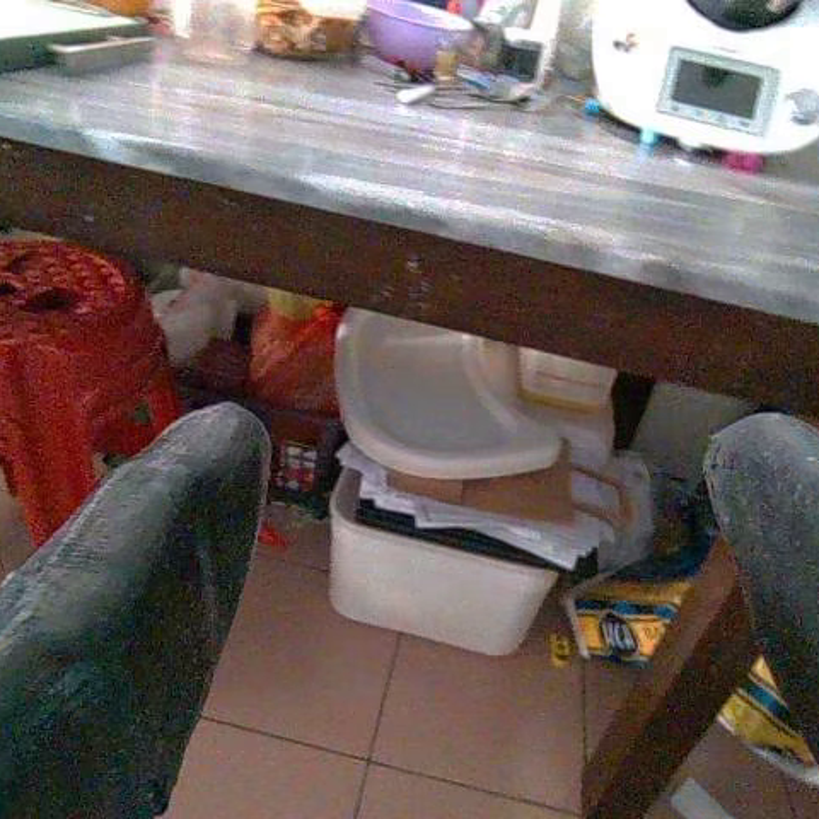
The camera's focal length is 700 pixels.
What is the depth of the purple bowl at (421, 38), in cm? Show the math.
True size ~ 11.0 cm
Edges: (367, 24), (456, 48)
Size in pixels = sqrt((456 - 367)**2 + (48 - 24)**2) = 92 px
Distance = focal length * true size / size in pixels = 700 * 11.0 / 92 = 83.7 cm
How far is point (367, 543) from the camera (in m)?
0.903
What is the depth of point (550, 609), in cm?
106.7
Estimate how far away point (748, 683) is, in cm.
82.4
